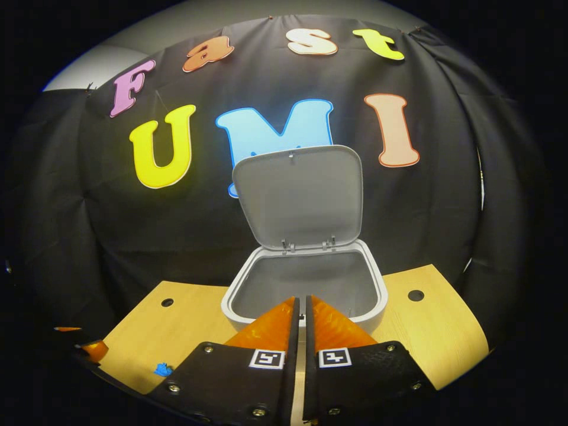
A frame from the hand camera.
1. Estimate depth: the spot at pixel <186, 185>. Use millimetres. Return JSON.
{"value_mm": 513}
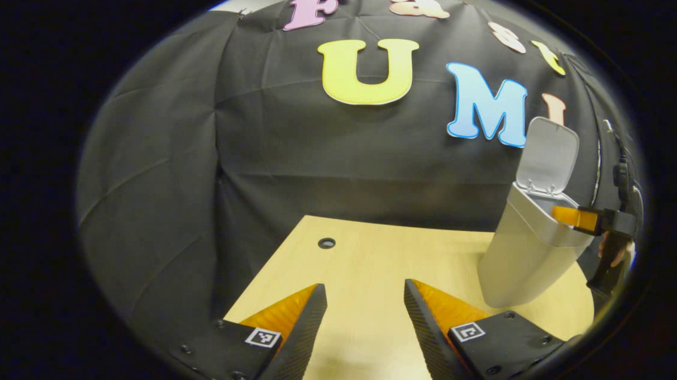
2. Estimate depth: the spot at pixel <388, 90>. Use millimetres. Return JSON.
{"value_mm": 446}
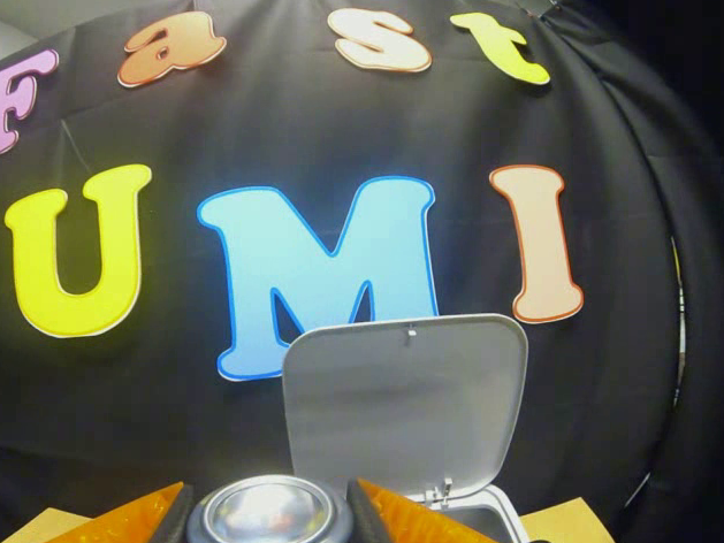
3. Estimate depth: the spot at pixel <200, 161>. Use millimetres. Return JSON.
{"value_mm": 462}
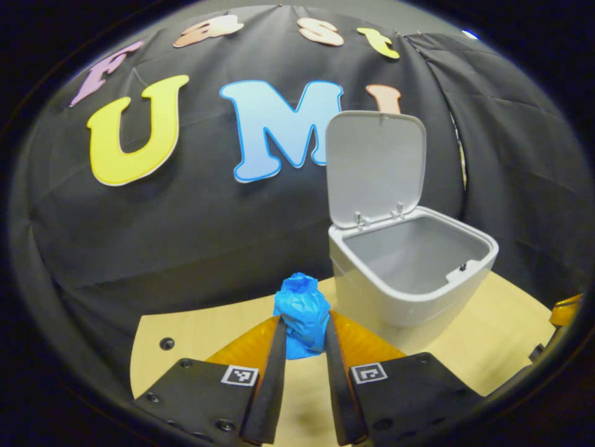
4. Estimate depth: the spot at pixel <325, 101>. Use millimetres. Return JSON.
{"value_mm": 450}
